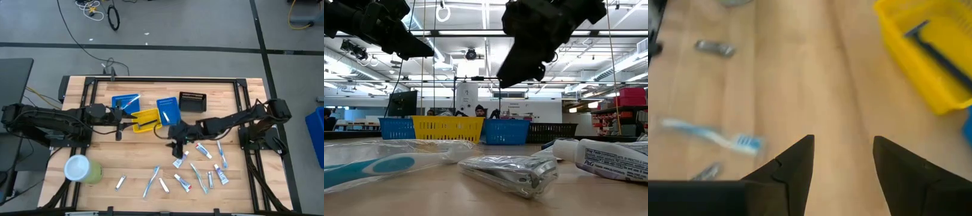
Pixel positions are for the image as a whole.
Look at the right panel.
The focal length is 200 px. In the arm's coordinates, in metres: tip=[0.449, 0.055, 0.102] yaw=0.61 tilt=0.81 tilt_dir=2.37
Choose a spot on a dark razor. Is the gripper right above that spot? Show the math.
Dark razor: at (941, 57)
Spot straight below the gripper: (858, 168)
Offset right in the image: about 0.107 m
Offset up in the image: about 0.125 m
Image right, in the arm's axes = (cos(yaw), sin(yaw)) = (cos(0.61), sin(0.61)) = (0.820, 0.573)
Image up, in the arm's axes = (-sin(yaw), cos(yaw)) = (-0.573, 0.820)
Move = offset right * image right + offset up * image up = 0.107 * (0.820, 0.573) + 0.125 * (-0.573, 0.820) = (0.016, 0.164) m
New position = tip + move = (0.449, 0.055) + (0.016, 0.164) = (0.465, 0.219) m
Length of the move = sqrt(0.016^2 + 0.164^2) = 0.165 m
Lined up (within 0.02 m)? 0.165 >= 0.02, so no
